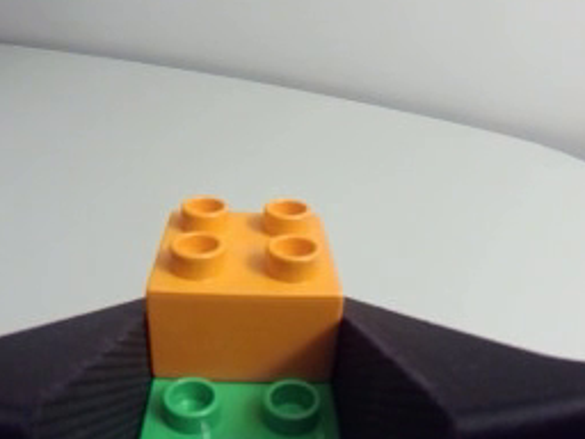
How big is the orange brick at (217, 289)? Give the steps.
Actual size: about 3.2 cm
Endpoints: (147, 289), (339, 289)
Apparent size = 339 - 147 = 192 px
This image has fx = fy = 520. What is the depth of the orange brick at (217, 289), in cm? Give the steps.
Depth = focal length * actual size / apparent size = 520 * 3.2 / 192 = 8.7 cm
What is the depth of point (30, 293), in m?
0.407
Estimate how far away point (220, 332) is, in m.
0.086
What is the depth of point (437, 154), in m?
0.598
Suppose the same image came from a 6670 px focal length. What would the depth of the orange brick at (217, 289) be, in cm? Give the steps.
Depth = focal length * actual size / apparent size = 6670 * 3.2 / 192 = 111.2 cm
